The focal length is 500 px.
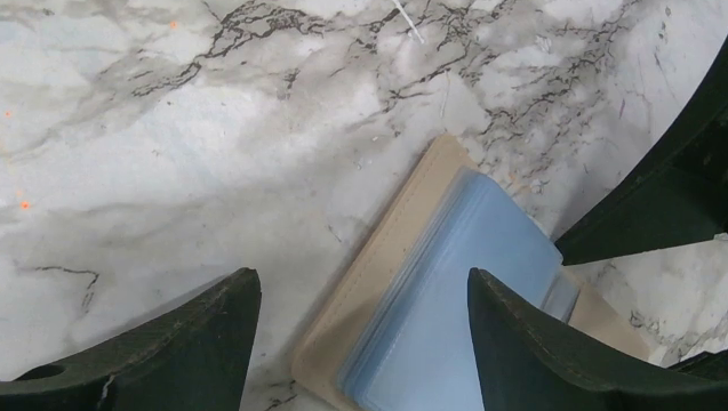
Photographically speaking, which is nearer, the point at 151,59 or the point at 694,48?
the point at 151,59

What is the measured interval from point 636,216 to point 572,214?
1.37 inches

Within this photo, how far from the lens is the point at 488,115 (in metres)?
0.210

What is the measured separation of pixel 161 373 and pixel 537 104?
198 mm

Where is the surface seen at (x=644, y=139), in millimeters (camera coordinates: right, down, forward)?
(156, -37, 268)

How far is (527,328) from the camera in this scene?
93 mm

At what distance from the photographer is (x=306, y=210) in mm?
165

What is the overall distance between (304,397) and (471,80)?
0.139 metres

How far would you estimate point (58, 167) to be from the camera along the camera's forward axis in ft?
0.432

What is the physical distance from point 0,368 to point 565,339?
0.131 metres

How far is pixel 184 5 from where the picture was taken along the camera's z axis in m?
0.150

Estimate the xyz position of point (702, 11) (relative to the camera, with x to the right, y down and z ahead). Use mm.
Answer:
(220, -126, 312)

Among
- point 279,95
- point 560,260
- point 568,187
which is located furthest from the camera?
point 568,187

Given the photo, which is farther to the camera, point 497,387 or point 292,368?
point 292,368

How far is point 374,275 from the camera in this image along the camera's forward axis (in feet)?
0.579

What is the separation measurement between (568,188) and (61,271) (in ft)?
0.675

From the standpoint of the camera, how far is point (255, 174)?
0.158 metres

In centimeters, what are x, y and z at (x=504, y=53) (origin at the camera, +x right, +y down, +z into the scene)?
(6.2, -6.7, 21.7)

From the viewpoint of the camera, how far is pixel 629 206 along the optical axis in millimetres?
197

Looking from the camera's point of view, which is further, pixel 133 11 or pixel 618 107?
pixel 618 107

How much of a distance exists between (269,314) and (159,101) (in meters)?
0.072

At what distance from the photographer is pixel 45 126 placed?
0.131 metres

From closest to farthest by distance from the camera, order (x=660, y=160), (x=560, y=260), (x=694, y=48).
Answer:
(x=660, y=160) → (x=560, y=260) → (x=694, y=48)
